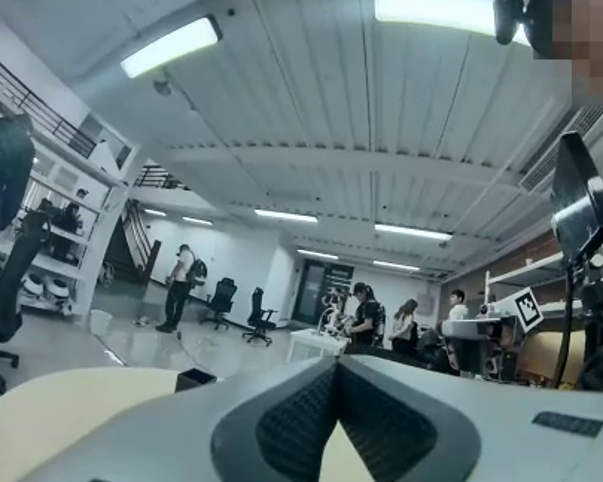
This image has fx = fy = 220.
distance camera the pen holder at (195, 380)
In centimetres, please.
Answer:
~58.6 cm.
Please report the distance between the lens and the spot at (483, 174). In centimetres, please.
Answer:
~186.9 cm.
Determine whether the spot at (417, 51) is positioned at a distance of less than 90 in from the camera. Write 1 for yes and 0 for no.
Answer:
1
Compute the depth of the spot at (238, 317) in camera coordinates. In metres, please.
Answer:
~5.060 m.
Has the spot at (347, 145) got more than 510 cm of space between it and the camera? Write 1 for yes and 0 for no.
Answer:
0
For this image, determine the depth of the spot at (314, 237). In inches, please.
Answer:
~216.9 in.
